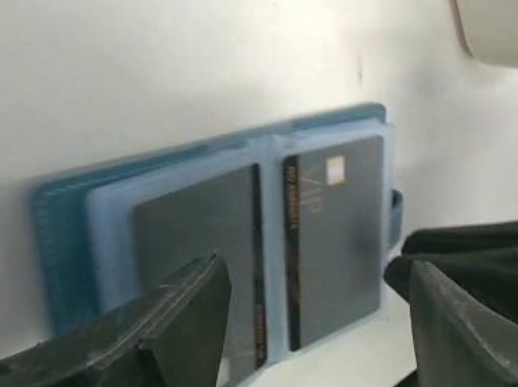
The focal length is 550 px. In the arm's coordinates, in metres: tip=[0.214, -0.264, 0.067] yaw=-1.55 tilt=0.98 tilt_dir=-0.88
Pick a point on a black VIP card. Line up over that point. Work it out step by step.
Black VIP card: pixel (333, 184)
Spot straight below the gripper: (208, 223)
Error right in the image ≈ 0.060 m
Error up in the image ≈ 0.000 m
Image right, in the arm's axes = (cos(yaw), sin(yaw)) = (cos(-1.55), sin(-1.55)) = (0.021, -1.000)
Image up, in the arm's axes = (-sin(yaw), cos(yaw)) = (1.000, 0.021)
Move = error right * image right + error up * image up = 0.060 * (0.021, -1.000) + 0.000 * (1.000, 0.021) = (0.001, -0.060) m
Goal = tip + move = (0.214, -0.264) + (0.001, -0.060) = (0.215, -0.324) m
Length of the move = sqrt(0.001^2 + (-0.060)^2) = 0.060 m
Already lined up (within 0.02 m)? 0.060 >= 0.02, so no
